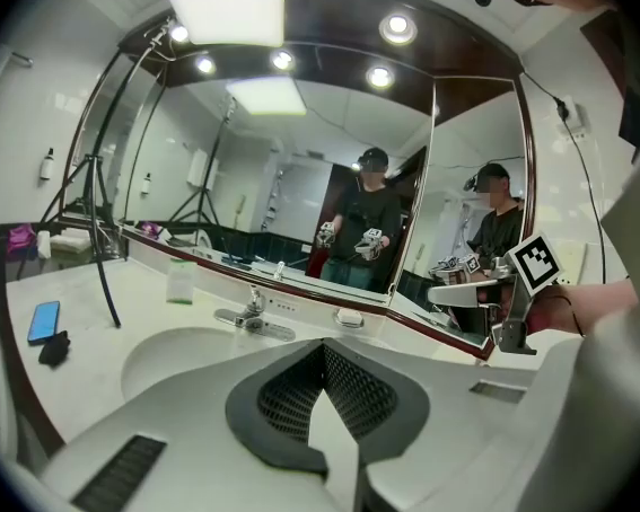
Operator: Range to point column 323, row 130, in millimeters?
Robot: 1535 mm
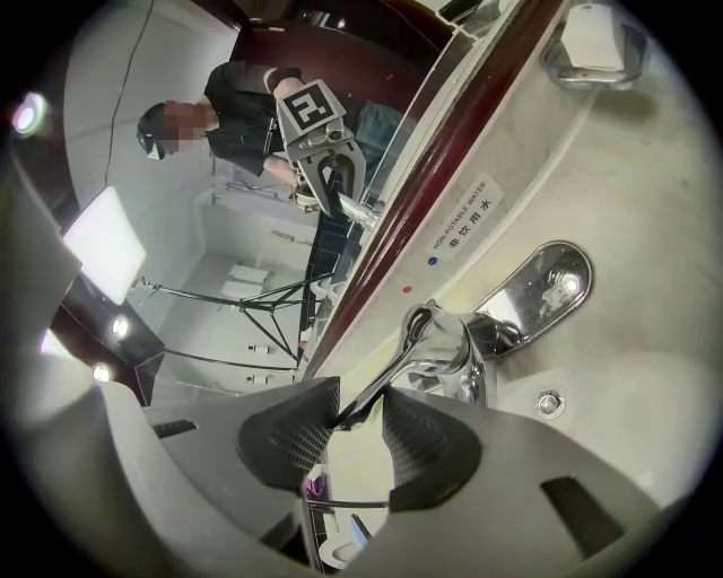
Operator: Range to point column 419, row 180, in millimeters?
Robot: 122 mm
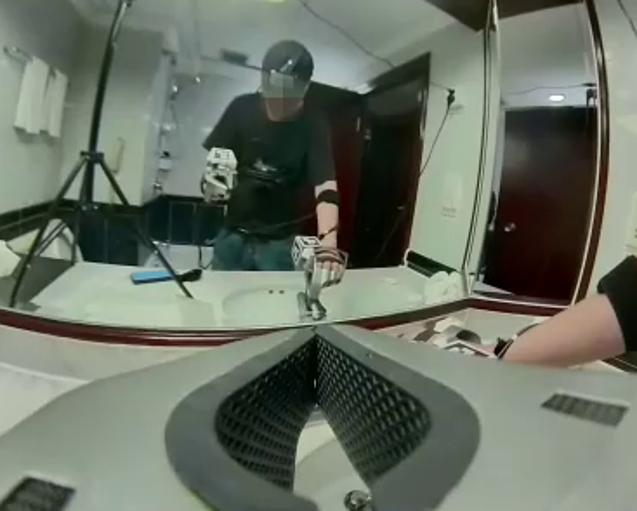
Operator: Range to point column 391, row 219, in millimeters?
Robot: 1547 mm
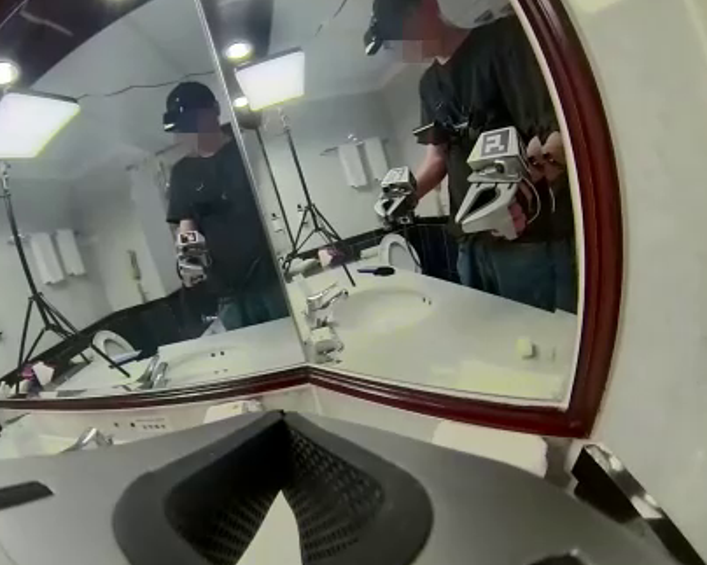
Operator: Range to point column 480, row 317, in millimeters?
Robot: 710 mm
